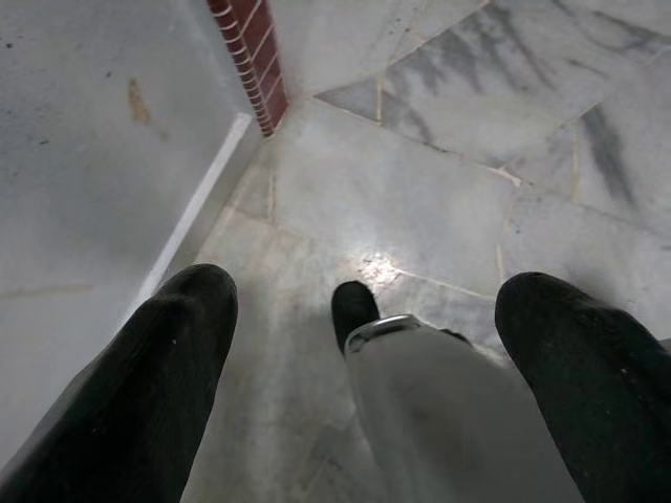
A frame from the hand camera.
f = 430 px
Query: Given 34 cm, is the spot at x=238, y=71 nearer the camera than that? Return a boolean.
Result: False
